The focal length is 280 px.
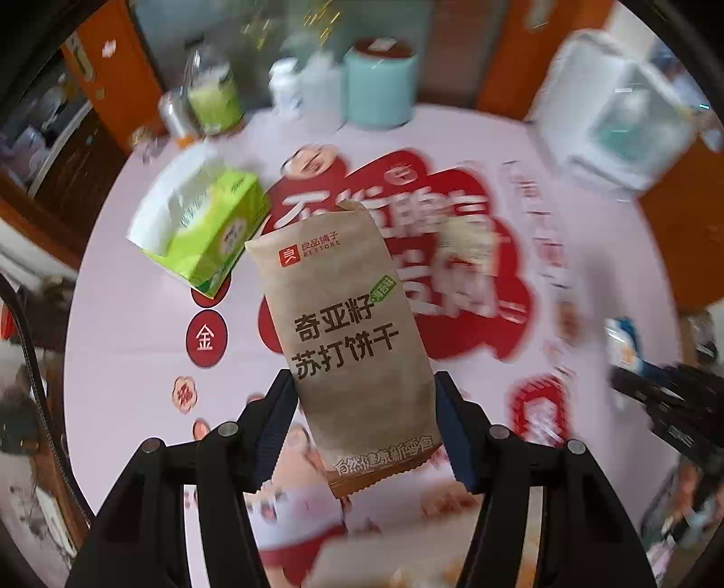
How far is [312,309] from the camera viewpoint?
11.4cm

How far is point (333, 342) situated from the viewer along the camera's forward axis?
0.11m

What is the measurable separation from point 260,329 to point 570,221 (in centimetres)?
45.0

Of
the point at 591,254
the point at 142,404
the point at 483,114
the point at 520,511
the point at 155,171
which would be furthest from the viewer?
the point at 483,114

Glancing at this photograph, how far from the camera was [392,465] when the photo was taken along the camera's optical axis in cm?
10.7

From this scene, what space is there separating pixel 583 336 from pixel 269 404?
1.196ft

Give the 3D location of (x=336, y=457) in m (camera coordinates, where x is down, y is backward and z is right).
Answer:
(0.066, -0.108, -0.010)

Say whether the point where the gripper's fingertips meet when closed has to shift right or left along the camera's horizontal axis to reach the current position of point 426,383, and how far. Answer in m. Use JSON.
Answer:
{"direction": "right", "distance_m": 0.028}

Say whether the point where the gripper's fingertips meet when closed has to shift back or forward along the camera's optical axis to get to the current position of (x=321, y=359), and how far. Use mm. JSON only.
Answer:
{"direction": "back", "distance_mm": 19}

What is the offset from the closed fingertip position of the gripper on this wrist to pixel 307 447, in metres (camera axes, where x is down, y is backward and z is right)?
(0.096, -0.101, -0.049)

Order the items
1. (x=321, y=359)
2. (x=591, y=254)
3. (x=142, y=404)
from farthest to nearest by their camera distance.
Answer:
(x=591, y=254)
(x=142, y=404)
(x=321, y=359)

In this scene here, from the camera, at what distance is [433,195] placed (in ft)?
1.04

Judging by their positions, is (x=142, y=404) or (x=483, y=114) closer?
(x=142, y=404)

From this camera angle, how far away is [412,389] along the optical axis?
0.361 ft

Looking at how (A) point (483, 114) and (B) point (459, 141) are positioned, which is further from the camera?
(A) point (483, 114)

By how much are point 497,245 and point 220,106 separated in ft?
1.45

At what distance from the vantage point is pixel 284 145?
340mm

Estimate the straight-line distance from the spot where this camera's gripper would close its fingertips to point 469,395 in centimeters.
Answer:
16.8

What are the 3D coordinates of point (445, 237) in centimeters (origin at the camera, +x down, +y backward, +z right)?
(-7.8, -29.8, 9.7)

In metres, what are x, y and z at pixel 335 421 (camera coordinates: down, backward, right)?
(0.048, -0.110, -0.010)

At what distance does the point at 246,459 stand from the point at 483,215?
347 millimetres

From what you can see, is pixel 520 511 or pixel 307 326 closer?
pixel 520 511

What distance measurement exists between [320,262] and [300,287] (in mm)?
14

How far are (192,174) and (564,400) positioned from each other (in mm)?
471

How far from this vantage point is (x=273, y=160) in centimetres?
33.1

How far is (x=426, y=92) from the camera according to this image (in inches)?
16.73

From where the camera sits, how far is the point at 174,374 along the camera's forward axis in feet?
0.80
